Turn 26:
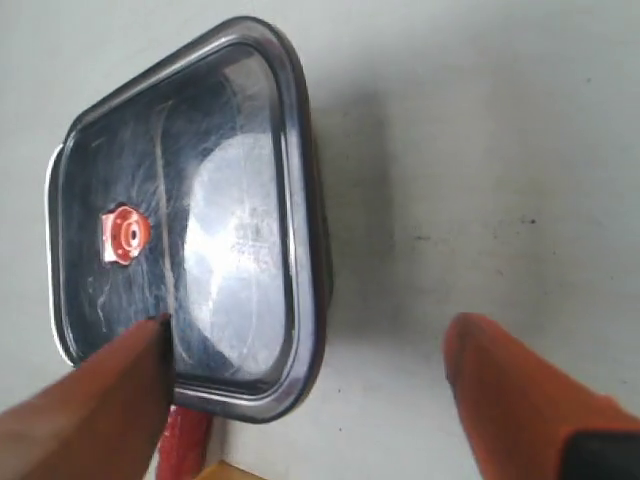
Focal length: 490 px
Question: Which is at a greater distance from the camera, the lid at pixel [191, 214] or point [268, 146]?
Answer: The lid at pixel [191, 214]

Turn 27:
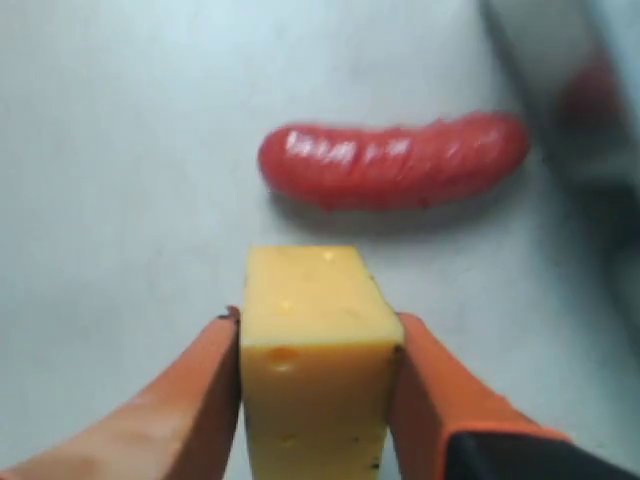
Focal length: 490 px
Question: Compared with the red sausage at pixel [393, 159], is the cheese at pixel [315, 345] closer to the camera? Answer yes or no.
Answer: Yes

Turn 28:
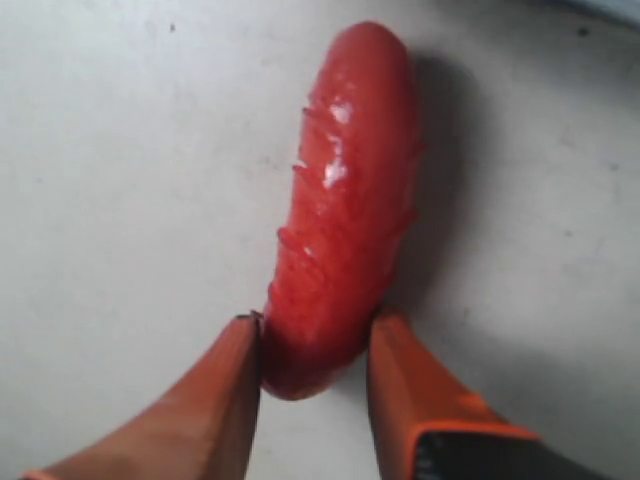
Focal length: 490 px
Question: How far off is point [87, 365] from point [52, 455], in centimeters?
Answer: 4.6 cm

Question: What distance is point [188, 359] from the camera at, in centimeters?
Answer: 16.0 cm

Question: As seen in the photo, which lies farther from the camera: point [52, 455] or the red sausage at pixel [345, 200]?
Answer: Point [52, 455]

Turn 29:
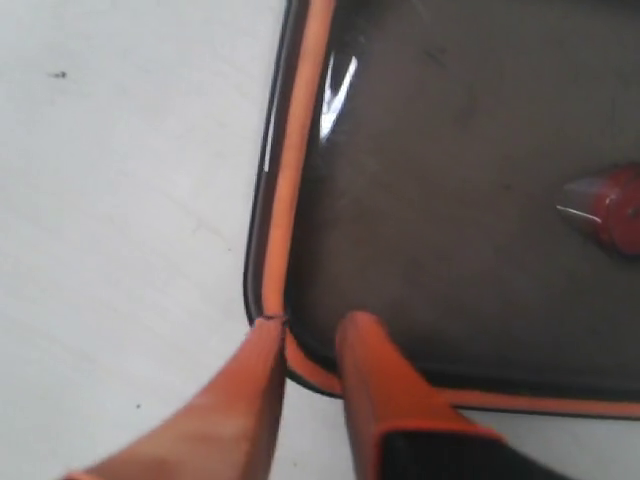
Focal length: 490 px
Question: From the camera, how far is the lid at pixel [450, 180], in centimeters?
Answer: 16.3 cm

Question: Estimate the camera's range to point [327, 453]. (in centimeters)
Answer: 17.7 cm

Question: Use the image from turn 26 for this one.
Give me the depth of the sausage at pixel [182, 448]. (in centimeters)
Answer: 31.3 cm

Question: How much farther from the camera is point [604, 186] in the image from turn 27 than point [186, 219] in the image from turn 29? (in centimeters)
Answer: 2.6 cm

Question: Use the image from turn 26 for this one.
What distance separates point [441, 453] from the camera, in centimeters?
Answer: 21.9 cm

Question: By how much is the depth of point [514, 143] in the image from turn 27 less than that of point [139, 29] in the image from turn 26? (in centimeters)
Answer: 22.9 cm

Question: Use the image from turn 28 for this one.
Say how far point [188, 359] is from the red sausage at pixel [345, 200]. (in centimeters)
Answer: 9.4 cm

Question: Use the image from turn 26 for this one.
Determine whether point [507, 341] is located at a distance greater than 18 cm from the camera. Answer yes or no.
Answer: No

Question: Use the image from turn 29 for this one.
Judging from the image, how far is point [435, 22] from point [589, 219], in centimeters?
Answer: 8.9 cm

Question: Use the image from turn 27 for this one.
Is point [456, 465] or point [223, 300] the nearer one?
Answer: Point [456, 465]

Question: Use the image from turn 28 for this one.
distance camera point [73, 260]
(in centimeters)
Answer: 16.2 cm

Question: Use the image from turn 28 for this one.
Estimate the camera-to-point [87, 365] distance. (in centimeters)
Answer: 17.1 cm

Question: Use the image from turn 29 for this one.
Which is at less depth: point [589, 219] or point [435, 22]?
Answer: Point [435, 22]

